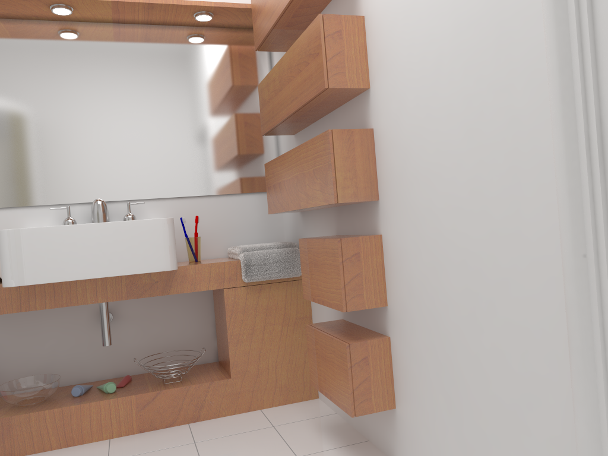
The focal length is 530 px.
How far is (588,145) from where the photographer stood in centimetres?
94

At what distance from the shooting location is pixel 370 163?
5.84ft

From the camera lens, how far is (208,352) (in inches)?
108

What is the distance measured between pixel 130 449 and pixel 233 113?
1.68m

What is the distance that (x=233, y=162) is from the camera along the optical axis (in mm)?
2804

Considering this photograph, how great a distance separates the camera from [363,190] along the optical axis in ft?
5.80

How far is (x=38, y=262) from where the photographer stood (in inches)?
79.2

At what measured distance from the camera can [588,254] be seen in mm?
950

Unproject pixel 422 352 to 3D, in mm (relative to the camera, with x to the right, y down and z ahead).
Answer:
(359, 379, 1598)

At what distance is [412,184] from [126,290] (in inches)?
53.9

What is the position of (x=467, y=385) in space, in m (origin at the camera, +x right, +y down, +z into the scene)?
(0.43, 0.41, 1.39)

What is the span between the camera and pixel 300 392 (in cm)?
253

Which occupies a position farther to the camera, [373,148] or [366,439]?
[366,439]

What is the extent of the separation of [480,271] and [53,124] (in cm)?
214

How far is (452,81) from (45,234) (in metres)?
1.58

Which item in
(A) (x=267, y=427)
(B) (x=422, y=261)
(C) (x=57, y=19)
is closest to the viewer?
(B) (x=422, y=261)

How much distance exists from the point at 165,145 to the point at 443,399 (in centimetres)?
186

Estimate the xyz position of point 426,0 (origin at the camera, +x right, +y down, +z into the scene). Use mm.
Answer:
(332, -617, 1431)

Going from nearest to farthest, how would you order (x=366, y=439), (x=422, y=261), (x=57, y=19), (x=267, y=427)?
(x=422, y=261) < (x=366, y=439) < (x=267, y=427) < (x=57, y=19)

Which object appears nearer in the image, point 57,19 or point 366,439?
point 366,439

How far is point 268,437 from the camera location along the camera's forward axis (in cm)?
214

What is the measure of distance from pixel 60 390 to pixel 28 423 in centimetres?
31

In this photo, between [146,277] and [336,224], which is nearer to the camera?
[336,224]
